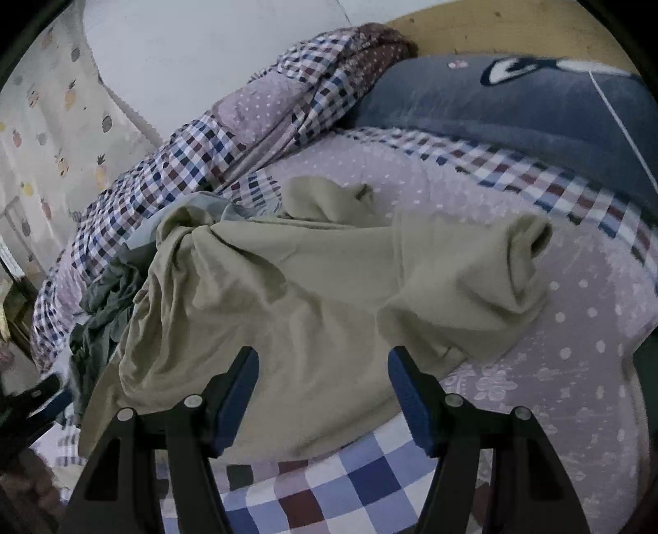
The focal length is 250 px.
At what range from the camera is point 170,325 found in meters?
0.23

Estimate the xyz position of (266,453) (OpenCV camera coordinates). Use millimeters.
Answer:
(-43, 123, 153)

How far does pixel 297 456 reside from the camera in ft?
0.47

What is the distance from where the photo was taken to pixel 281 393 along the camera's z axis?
18.7 cm

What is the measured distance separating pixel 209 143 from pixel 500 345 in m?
0.70

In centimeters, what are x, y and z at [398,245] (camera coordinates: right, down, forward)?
(5.1, -2.8, 17.2)

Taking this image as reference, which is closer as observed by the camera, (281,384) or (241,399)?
(241,399)

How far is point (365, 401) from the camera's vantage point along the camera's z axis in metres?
0.16

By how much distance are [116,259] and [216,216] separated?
0.22 meters

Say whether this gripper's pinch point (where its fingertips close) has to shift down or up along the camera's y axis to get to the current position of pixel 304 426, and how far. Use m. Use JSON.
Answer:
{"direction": "down", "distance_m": 0.064}

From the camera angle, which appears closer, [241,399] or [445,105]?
[241,399]

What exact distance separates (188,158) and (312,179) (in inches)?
18.96

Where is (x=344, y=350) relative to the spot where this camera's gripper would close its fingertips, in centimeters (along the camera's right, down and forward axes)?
(1.4, 1.5, 6.6)

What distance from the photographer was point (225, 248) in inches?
10.26

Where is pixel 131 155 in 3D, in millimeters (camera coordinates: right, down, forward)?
(-850, -572, 760)

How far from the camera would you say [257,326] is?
24.4cm

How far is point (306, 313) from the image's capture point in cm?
23.3

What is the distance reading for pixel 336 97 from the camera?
563 mm

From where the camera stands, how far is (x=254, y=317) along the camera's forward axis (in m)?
0.25

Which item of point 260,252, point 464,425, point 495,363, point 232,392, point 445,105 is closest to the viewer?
point 464,425

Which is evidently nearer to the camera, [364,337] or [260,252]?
[364,337]

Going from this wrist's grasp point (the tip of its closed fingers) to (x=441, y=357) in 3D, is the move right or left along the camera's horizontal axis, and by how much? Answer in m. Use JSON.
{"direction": "right", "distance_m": 0.072}

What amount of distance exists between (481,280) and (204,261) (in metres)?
0.27

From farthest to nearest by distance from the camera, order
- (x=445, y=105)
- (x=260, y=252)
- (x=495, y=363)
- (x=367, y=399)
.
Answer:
(x=445, y=105)
(x=260, y=252)
(x=367, y=399)
(x=495, y=363)

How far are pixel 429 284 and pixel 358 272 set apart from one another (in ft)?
0.25

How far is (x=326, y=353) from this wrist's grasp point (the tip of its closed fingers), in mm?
72

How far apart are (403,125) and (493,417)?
636 millimetres
